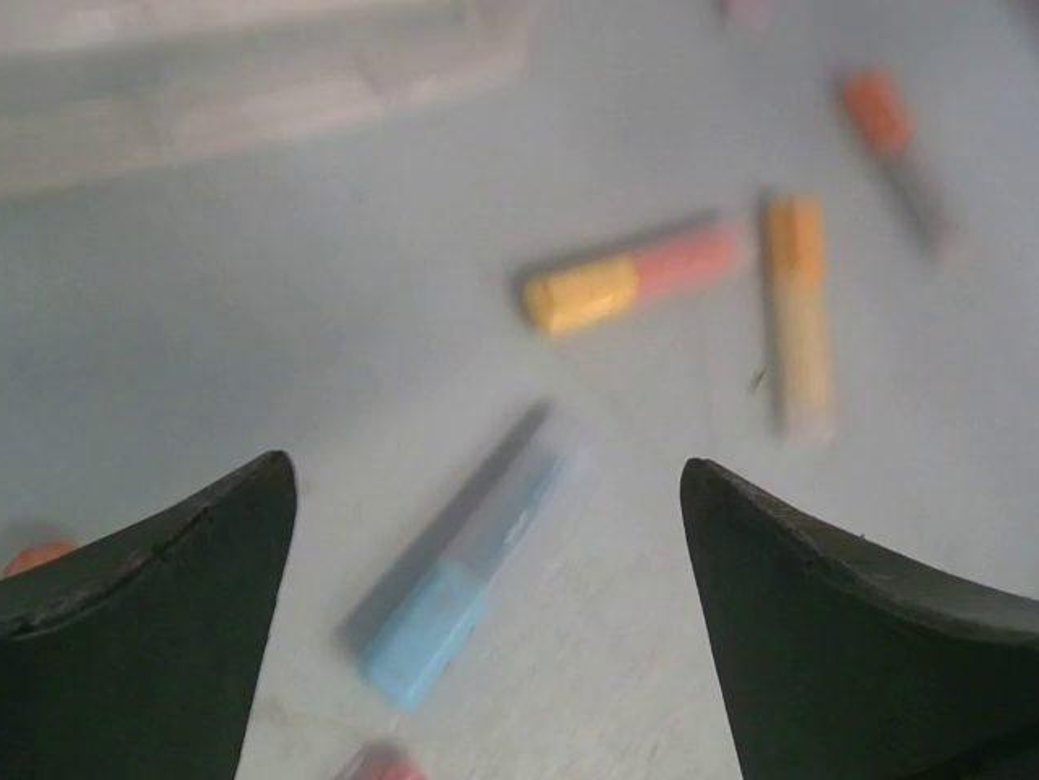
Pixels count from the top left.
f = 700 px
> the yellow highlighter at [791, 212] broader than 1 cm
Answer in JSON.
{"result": true}
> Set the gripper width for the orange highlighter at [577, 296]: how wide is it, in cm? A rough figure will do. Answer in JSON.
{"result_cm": 2}
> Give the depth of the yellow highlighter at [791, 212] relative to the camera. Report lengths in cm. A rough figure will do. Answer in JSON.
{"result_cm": 33}
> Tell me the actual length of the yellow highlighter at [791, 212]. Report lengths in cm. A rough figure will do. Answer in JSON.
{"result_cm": 11}
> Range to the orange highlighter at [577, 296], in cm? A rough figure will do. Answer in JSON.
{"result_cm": 27}
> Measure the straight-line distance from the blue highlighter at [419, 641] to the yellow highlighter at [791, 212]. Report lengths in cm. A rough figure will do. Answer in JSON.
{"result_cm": 25}
